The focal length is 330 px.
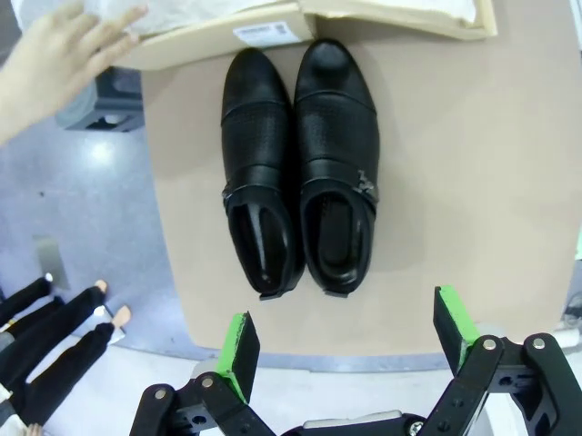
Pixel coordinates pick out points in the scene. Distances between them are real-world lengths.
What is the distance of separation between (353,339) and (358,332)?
0.014m

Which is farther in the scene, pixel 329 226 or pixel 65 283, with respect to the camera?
pixel 65 283

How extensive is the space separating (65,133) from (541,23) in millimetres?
2007

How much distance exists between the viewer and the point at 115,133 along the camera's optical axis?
1411 mm

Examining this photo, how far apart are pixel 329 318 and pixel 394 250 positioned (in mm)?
131

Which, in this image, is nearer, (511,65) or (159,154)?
(511,65)

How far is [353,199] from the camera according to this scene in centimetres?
30.0

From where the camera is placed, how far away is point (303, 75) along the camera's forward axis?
328mm

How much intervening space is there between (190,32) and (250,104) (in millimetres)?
105

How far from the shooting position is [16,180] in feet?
5.416

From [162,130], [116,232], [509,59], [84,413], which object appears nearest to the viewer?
[509,59]

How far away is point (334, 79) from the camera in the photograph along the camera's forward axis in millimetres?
321

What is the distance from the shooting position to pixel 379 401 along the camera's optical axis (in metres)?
1.628

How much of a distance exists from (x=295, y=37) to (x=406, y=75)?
132mm

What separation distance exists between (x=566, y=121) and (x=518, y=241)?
0.579 ft

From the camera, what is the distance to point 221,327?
1.576 ft

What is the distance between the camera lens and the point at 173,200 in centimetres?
43.1

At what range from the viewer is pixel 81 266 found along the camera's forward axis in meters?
1.728

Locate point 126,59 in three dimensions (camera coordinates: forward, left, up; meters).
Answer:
(0.290, 0.179, 0.176)

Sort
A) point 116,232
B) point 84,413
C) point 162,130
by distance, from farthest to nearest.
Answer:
point 84,413, point 116,232, point 162,130

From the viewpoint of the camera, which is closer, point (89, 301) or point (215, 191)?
point (215, 191)

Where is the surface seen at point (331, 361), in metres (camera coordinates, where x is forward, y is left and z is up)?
(1.591, -0.188, -0.704)

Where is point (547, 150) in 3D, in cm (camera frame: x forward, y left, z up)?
(32.7, -32.4, 9.4)
